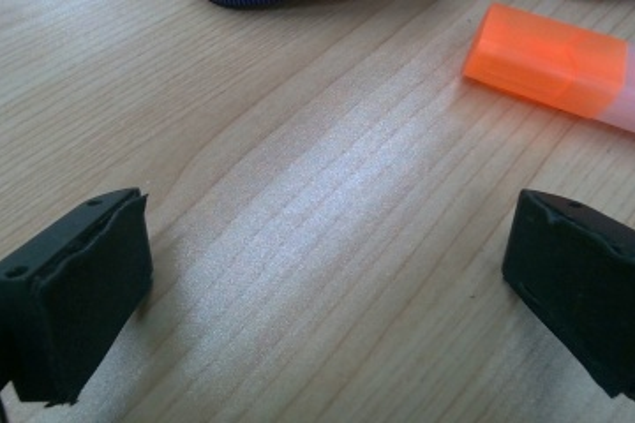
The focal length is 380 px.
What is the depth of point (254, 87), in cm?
12.2
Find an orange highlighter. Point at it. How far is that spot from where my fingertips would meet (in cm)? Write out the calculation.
Where the fingertips would meet: at (337, 218), depth: about 11.2 cm
Orange highlighter: at (556, 64), depth: about 10.7 cm
Ahead = object depth - fingertip depth = 10.7 - 11.2 = -0.5 cm
Right of the fingertips: about 6.2 cm
Down from the fingertips: about -4.4 cm
Total distance = sqrt(ahead^2 + right^2 + down^2) = sqrt((-0.5)^2 + 6.2^2 + (-4.4)^2) = 7.6 cm
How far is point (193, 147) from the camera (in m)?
0.11
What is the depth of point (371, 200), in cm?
10.6
